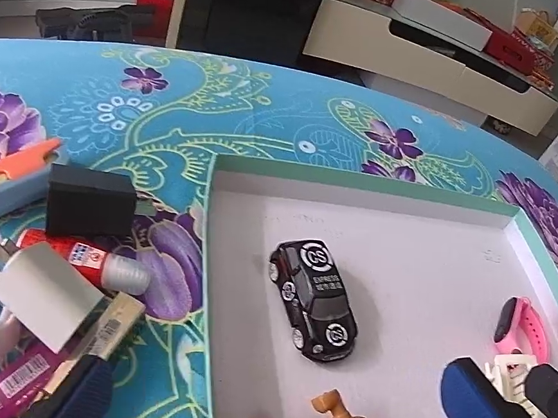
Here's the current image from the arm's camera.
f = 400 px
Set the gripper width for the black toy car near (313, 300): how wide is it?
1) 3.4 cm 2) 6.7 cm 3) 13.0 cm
1
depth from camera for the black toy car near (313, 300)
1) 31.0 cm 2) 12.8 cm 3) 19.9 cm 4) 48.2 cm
3
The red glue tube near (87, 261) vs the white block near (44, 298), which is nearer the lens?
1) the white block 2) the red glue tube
1
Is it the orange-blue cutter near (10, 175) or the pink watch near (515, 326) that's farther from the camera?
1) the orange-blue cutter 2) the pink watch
2
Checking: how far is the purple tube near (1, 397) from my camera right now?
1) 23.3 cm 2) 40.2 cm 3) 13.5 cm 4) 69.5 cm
3
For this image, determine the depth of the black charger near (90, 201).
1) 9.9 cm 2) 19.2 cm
2
